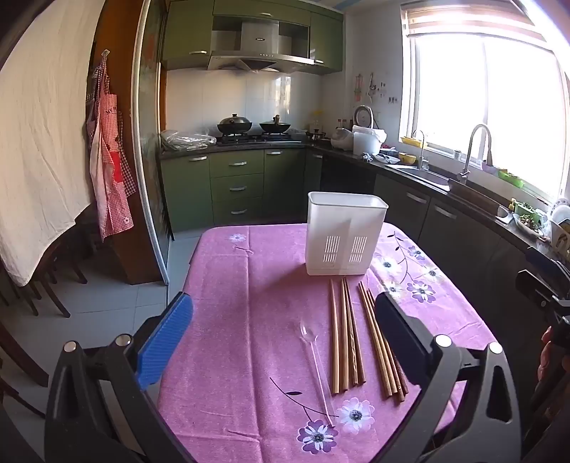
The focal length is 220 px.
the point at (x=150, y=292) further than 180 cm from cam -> no
